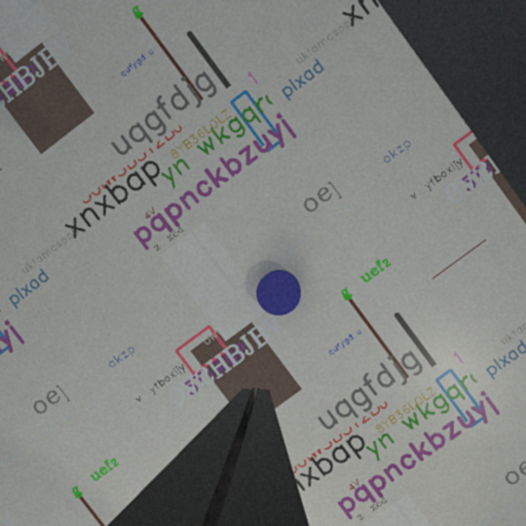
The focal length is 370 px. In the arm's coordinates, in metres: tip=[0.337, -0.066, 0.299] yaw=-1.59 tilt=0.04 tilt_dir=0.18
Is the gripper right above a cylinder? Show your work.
Cylinder: pixel (279, 292)
Going straight down, the gripper lands at: (283, 296)
Error right in the image ~ -0.004 m
Error up in the image ~ 0.003 m
Image right, in the arm's axes = (cos(yaw), sin(yaw)) = (cos(-1.59), sin(-1.59)) = (-0.019, -1.000)
Image up, in the arm's axes = (-sin(yaw), cos(yaw)) = (1.000, -0.019)
Move = error right * image right + error up * image up = -0.004 * (-0.019, -1.000) + 0.003 * (1.000, -0.019) = (0.003, 0.004) m
New position = tip + move = (0.337, -0.066) + (0.003, 0.004) = (0.340, -0.062) m
Length of the move = sqrt(0.003**2 + 0.004**2) = 0.005 m
Lined up (within 0.02 m)? 0.005 < 0.02, so yes
